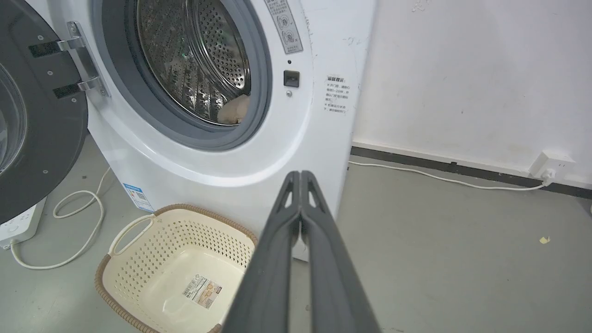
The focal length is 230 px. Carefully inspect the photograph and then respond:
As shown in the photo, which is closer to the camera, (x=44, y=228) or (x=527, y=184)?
(x=44, y=228)

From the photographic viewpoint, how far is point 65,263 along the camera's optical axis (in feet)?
1.960

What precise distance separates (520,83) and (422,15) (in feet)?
1.178

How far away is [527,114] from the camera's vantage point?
0.678 metres

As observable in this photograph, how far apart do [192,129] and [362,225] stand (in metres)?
0.551

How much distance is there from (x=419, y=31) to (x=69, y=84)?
0.850m

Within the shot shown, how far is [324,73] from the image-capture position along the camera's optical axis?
0.284m

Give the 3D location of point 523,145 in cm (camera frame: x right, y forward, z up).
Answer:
(77.8, 73.3, 6.4)

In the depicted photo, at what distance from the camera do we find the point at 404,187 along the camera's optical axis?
2.711 ft

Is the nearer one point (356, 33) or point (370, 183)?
point (356, 33)

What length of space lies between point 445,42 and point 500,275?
66.0 cm

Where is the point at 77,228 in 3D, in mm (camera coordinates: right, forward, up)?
(-675, 686, -202)

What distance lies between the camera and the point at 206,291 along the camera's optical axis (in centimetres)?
54.5

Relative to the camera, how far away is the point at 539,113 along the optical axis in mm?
667

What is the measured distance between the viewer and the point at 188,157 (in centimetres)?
50.1

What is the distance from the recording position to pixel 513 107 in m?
0.681

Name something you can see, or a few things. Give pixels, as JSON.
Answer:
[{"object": "white cable", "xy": [444, 178]}, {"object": "power strip", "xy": [18, 224]}, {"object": "socket", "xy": [552, 164]}]

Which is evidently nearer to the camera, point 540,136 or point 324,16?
point 324,16
